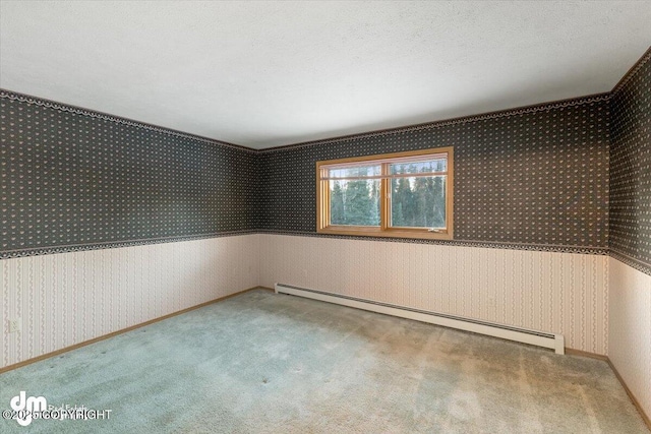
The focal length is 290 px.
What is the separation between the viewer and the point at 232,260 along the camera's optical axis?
15.1ft

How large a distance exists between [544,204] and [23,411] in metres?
4.54

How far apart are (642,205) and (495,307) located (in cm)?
157

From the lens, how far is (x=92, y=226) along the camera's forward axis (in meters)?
3.05

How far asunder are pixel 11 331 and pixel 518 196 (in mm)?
4892

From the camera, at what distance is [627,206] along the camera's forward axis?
2.22 m

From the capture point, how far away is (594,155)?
2.65 m

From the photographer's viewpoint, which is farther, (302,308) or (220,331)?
(302,308)

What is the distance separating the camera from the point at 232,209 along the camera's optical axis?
4.62 m

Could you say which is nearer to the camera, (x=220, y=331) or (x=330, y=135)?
(x=220, y=331)

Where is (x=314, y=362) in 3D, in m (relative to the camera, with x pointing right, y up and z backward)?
(-0.09, -1.28, -2.58)

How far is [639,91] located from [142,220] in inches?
185

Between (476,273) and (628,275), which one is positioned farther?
(476,273)

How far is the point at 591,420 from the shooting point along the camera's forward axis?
1.86 m

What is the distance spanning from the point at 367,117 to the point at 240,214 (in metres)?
2.60

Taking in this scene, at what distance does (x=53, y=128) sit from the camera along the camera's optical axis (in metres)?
2.78

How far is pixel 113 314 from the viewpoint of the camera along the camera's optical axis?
319 cm

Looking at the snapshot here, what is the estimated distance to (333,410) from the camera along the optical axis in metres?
1.96

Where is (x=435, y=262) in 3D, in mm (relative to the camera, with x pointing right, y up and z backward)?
(1304, -541, -3451)

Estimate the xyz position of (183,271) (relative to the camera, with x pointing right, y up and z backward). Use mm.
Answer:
(-1905, -737, -3922)

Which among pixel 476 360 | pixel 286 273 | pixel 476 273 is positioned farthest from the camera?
pixel 286 273

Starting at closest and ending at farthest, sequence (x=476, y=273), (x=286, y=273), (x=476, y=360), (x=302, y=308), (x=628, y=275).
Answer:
(x=628, y=275), (x=476, y=360), (x=476, y=273), (x=302, y=308), (x=286, y=273)

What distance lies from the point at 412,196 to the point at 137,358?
339cm
